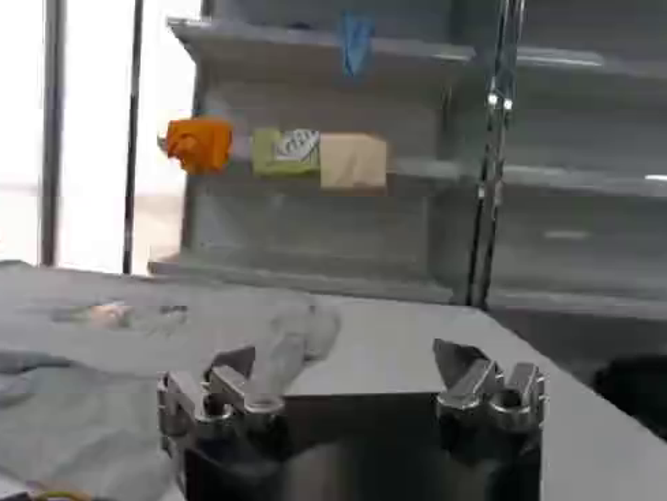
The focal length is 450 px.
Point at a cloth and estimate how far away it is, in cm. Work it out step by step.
Location: (353, 154)
Endpoints: (321, 161), (386, 161)
Span in the image = 386 - 321 = 65 px
Physical span ~ 18.6 cm
Depth = focal length * physical span / span in the image = 450 * 18.6 / 65 = 128.8 cm
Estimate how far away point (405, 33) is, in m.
1.626
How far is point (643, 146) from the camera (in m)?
1.615
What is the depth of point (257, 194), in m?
1.666
